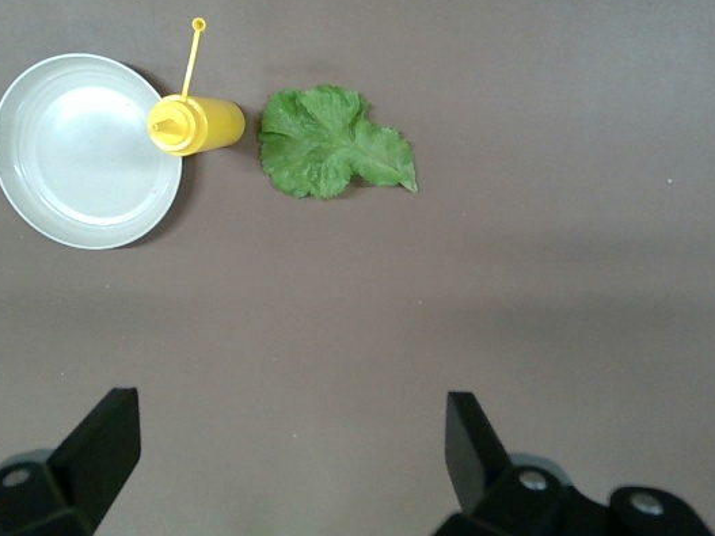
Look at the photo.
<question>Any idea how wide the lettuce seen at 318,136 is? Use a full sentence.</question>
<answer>The real-world width of the lettuce seen at 318,136 is close to 14.0 cm.</answer>
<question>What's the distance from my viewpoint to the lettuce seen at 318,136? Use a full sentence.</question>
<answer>The depth of the lettuce seen at 318,136 is 52.2 cm.</answer>
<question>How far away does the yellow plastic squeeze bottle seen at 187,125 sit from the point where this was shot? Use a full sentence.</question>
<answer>The z-distance from the camera to the yellow plastic squeeze bottle seen at 187,125 is 38.9 cm.</answer>
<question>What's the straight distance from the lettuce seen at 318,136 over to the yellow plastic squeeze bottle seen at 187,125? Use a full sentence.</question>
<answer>The straight-line distance between the lettuce seen at 318,136 and the yellow plastic squeeze bottle seen at 187,125 is 16.3 cm.</answer>
